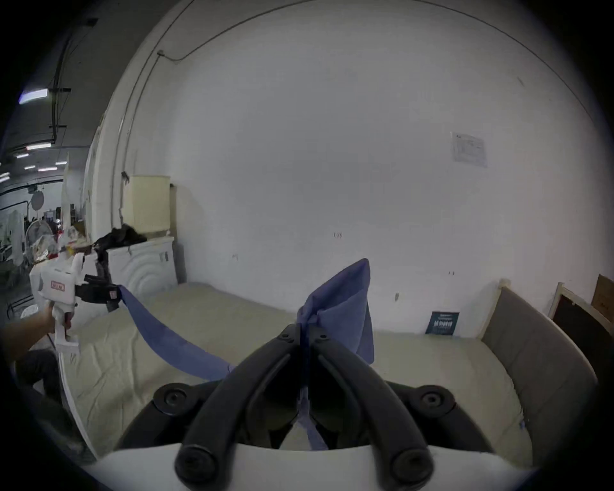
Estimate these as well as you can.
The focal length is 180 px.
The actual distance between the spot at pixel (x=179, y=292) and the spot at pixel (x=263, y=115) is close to 128.5cm.
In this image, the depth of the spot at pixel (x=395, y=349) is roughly 66.7cm.
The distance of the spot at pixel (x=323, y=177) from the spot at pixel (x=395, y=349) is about 89.1cm.
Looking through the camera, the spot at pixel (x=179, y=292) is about 103.2cm away.
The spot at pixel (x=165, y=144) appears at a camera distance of 126.4cm.
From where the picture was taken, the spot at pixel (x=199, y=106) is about 105.0cm away.
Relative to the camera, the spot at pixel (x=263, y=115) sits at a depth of 90.1cm.
